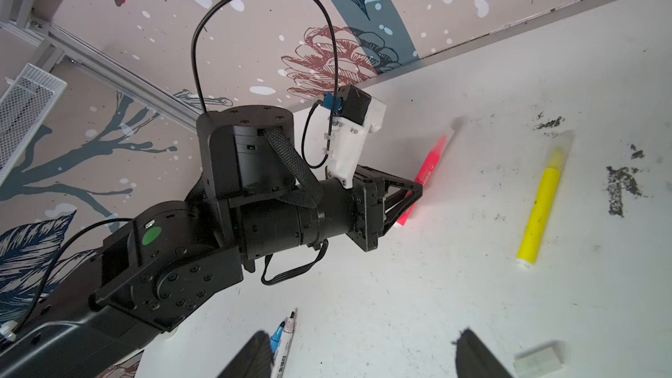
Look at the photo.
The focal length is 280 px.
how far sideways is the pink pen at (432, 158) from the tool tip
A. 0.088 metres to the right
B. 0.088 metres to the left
A
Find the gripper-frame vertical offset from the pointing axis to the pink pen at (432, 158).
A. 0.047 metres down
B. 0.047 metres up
A
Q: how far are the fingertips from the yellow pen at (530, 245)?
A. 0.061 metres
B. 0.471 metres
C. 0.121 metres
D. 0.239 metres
D
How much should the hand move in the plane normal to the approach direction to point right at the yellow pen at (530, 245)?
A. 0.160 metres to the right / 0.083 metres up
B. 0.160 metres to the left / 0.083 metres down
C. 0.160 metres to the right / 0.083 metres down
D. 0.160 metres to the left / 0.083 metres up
C
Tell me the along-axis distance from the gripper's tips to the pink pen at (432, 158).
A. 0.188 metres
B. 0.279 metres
B
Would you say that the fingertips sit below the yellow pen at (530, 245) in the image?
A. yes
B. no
A
